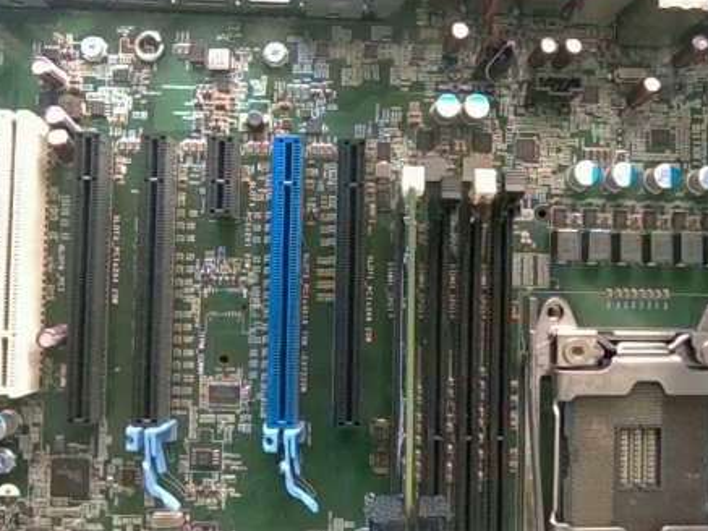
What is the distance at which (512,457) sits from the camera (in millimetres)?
204

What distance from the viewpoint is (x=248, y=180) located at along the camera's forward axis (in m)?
0.210

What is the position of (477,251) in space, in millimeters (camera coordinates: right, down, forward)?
(40, -4, 207)

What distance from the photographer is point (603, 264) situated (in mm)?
210

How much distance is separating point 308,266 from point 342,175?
0.031 meters

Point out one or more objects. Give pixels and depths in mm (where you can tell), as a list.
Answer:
- empty processor socket (637, 442): 204 mm
- white latch (413, 178): 193 mm
- ram (410, 353)

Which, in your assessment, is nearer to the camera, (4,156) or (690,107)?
(4,156)

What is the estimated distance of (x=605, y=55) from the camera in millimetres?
215

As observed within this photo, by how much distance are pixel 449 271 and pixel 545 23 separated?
9.0cm

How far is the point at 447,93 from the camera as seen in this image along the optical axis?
0.698ft

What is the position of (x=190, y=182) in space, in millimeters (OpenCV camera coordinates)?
(-53, -27, 210)

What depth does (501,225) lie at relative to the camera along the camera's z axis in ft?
0.675

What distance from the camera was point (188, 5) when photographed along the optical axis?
0.209 m

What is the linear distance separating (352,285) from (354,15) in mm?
89

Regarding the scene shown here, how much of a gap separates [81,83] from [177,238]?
0.195ft

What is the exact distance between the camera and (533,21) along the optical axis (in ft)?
0.701
